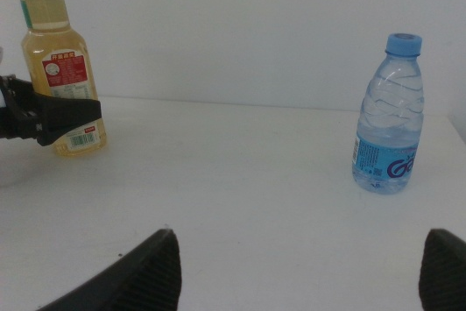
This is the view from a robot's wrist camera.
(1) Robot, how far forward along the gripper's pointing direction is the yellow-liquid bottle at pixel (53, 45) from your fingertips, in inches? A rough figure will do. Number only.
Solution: 13
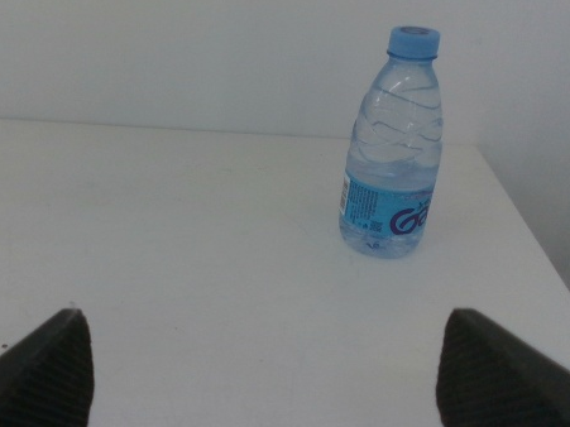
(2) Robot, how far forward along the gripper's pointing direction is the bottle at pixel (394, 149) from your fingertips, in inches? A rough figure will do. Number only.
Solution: 11
